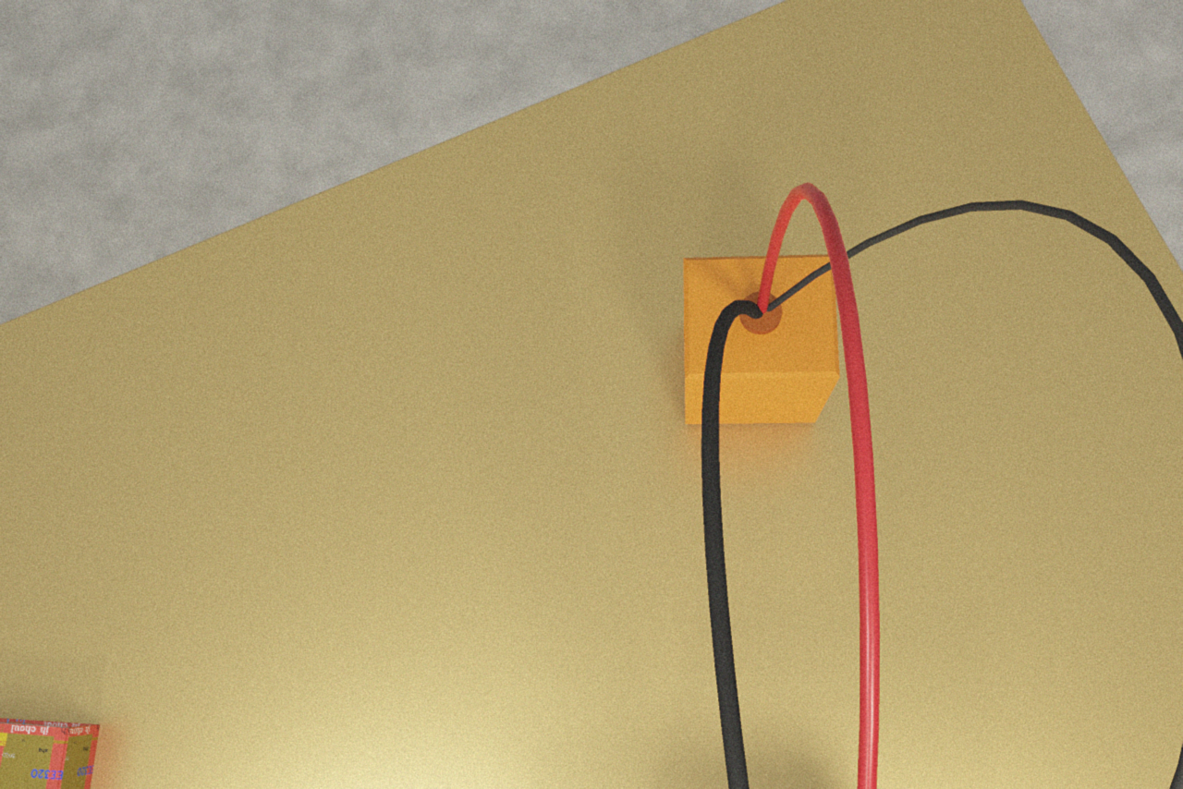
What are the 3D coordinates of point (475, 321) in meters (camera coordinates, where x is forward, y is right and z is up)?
(0.573, -0.062, 0.039)

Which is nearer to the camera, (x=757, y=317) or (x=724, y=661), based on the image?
(x=724, y=661)

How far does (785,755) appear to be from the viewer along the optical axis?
50.8 centimetres

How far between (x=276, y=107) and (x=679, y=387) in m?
1.25

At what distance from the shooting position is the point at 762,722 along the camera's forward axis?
0.51 metres

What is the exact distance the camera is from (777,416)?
1.733 ft

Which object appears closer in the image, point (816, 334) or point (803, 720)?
point (816, 334)

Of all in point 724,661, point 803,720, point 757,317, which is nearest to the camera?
point 724,661

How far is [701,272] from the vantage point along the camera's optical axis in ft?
1.54

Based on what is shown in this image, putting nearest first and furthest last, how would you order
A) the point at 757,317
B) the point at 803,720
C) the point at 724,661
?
the point at 724,661 → the point at 757,317 → the point at 803,720

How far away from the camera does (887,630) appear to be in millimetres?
517

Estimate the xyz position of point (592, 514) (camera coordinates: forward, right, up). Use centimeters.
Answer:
(54.3, 0.1, -6.1)

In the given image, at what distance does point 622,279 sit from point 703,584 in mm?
165

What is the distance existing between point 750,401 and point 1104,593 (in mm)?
195

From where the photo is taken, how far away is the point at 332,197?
0.60 m

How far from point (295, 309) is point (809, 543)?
299mm

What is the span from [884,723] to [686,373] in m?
0.20

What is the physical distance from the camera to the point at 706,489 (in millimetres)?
347

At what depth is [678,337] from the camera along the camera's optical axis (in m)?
0.56

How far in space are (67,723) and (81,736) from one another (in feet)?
0.07

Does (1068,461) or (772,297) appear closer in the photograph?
(772,297)

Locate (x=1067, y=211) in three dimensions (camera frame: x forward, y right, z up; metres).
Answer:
(0.313, 0.139, 0.054)

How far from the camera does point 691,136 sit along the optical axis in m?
0.59
